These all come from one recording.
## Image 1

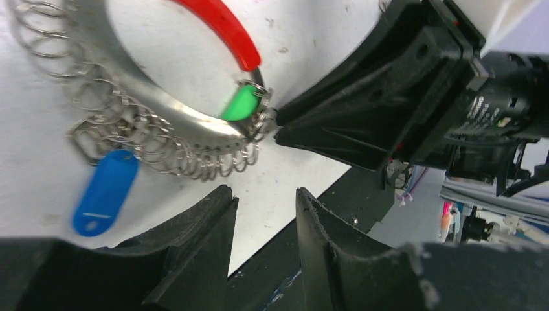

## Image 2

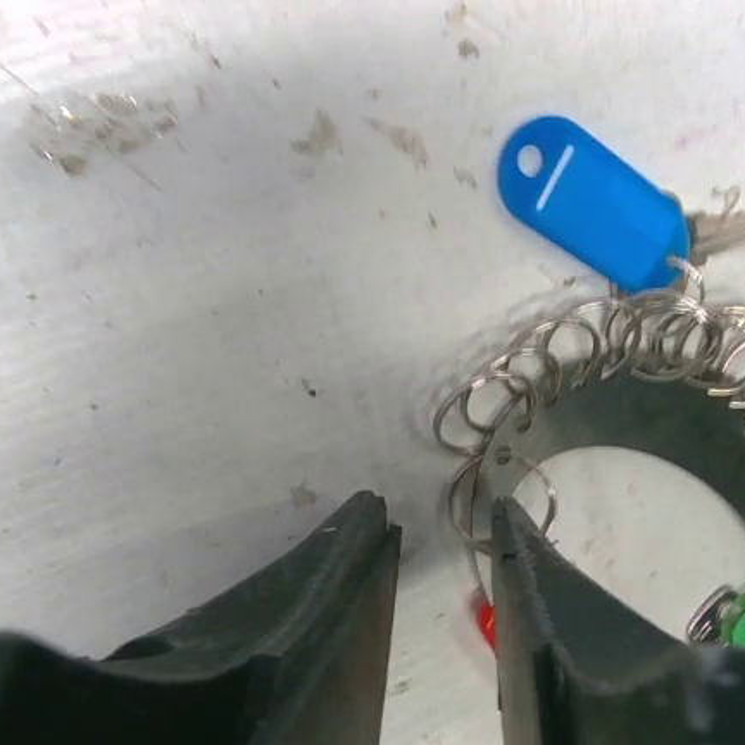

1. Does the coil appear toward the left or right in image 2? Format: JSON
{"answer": "right"}
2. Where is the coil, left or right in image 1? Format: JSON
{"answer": "left"}
